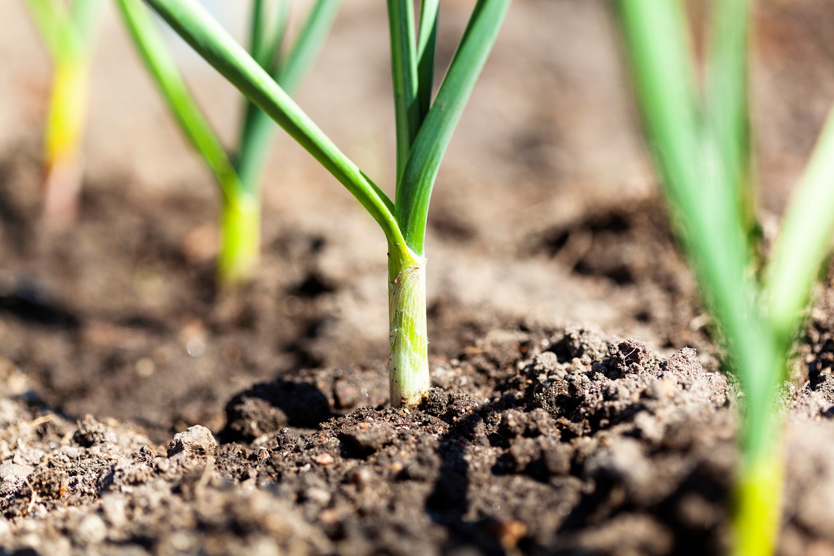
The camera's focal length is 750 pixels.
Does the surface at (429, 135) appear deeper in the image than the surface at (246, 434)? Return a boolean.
false
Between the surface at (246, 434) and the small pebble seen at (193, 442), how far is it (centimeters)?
2.0 cm
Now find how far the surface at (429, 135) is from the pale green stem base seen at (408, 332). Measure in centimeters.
4.8 cm
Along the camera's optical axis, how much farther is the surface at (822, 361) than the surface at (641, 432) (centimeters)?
5.2 cm
